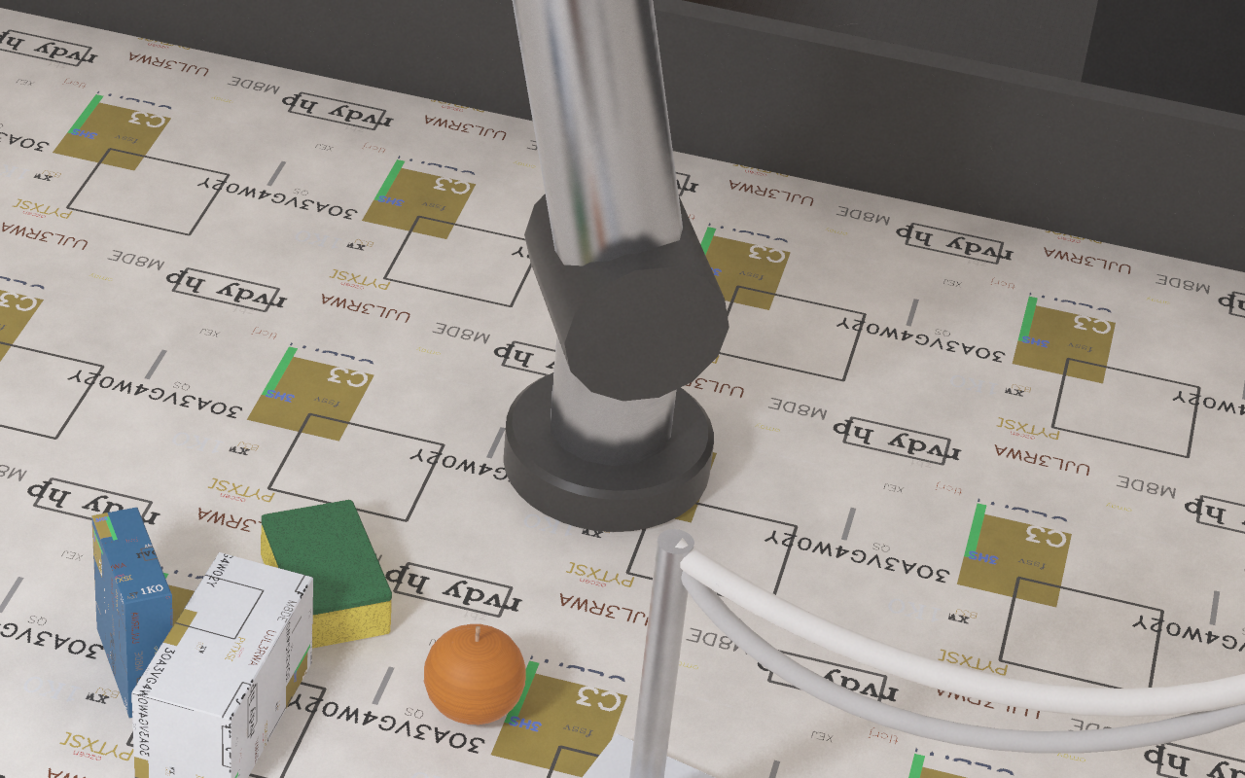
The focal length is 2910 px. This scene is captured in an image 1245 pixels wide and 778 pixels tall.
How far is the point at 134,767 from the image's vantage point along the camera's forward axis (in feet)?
5.392

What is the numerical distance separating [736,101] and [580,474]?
422 millimetres

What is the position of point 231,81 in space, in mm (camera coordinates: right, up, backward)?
(-296, 234, -2209)

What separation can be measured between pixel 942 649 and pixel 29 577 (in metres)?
0.559

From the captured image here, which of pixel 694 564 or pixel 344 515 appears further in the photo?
pixel 344 515

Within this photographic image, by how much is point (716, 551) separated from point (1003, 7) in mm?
1895

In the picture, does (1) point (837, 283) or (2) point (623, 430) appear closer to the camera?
(2) point (623, 430)

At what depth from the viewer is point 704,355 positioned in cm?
178.0

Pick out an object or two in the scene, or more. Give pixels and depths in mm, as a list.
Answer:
- sponge (333, 567): 1750 mm

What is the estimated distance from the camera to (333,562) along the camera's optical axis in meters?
1.753

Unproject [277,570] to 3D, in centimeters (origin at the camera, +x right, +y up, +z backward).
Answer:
(-20.0, -10.5, -169.0)

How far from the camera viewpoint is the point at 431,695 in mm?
1687

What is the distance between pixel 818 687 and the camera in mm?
1511

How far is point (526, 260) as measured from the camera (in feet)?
6.768

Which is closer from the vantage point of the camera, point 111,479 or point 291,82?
point 111,479

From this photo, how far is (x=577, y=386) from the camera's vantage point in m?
1.815

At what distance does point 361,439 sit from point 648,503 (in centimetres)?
20.1

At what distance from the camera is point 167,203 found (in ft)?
6.827
